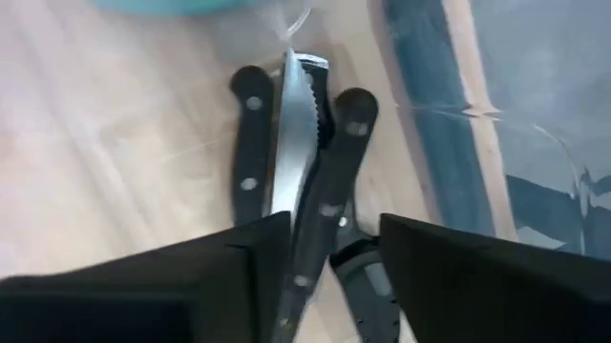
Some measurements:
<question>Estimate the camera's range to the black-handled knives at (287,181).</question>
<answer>14.0cm</answer>
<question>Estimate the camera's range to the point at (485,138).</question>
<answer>18.2cm</answer>
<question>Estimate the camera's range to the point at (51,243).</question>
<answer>16.5cm</answer>
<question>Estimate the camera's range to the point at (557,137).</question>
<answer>18.9cm</answer>
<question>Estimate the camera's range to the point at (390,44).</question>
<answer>16.1cm</answer>
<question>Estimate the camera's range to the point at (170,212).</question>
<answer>16.9cm</answer>
